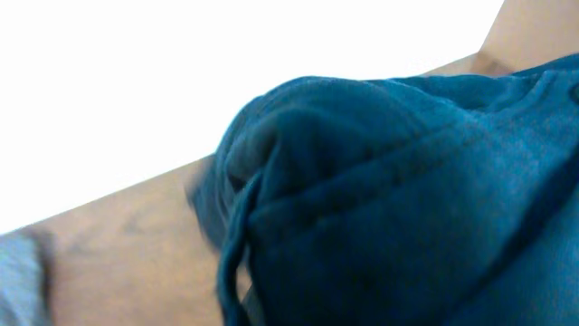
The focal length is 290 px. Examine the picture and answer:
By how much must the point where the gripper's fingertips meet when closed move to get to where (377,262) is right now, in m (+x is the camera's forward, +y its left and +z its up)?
(0.003, -0.030, 0.001)

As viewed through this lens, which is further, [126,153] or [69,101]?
[126,153]

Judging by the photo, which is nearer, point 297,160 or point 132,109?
point 297,160

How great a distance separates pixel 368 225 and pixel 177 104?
47.9 cm

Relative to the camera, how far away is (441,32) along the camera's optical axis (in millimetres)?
726

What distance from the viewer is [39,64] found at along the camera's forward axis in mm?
370

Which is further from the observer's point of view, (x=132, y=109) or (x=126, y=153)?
(x=126, y=153)

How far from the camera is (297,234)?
0.302ft

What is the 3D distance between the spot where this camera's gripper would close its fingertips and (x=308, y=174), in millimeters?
31

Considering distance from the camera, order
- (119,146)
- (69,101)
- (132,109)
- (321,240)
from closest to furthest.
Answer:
(321,240) < (69,101) < (132,109) < (119,146)

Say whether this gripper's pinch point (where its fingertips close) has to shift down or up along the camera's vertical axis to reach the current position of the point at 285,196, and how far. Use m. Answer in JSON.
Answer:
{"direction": "up", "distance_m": 0.023}

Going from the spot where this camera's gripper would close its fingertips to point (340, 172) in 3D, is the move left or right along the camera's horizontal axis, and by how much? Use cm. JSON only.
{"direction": "right", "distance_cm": 1.8}

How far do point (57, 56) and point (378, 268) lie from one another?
46.3 centimetres

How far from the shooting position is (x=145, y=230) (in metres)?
0.463

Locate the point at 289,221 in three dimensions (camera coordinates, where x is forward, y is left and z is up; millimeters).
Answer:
(92, 1, -18)

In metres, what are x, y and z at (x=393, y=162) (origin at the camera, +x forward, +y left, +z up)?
(0.109, -0.038, 0.000)

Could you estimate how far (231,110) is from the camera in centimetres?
57.3

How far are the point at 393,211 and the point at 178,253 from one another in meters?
0.415

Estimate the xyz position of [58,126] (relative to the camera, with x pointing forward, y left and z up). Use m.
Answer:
(0.433, 0.348, 0.055)

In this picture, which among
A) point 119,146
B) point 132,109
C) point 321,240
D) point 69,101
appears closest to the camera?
point 321,240

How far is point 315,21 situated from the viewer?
1.729 feet

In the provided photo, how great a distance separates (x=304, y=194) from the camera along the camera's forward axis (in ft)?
0.313

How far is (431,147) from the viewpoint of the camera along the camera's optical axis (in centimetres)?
11.4

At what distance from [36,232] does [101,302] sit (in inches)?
6.86

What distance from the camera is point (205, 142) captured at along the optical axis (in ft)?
1.903

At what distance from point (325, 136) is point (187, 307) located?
38.9 cm

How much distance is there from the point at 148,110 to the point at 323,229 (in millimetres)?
476
